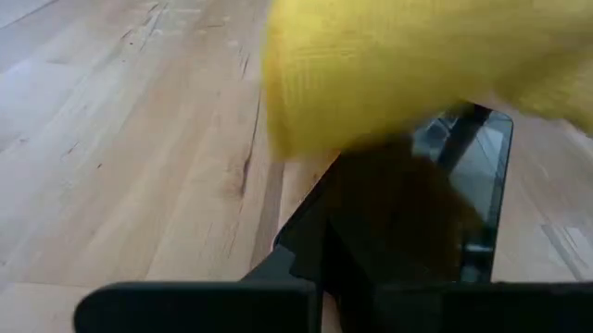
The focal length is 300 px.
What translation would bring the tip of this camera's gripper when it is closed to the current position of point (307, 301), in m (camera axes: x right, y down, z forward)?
(-0.009, -0.004, -0.075)

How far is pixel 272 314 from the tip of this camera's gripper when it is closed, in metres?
0.076

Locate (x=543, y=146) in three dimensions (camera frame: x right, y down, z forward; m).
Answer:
(0.140, -0.013, 0.170)

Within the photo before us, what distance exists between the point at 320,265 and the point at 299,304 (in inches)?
1.22

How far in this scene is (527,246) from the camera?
0.408ft

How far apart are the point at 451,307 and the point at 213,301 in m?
0.028

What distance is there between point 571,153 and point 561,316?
0.182 m

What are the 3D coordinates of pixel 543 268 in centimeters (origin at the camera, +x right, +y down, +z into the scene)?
(9.8, 4.0, 11.9)

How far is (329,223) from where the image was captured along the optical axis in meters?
0.090

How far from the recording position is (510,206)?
13.9 centimetres

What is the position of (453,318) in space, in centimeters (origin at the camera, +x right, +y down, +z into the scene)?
(1.9, 1.8, 3.6)

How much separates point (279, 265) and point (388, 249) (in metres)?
0.027

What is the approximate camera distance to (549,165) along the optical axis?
161 millimetres

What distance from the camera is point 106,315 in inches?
1.38

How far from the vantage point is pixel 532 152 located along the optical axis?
0.167 meters

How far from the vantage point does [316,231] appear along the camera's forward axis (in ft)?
0.272

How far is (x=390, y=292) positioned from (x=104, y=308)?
0.043 metres

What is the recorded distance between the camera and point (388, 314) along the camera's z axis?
52mm

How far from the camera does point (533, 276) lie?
0.379 ft
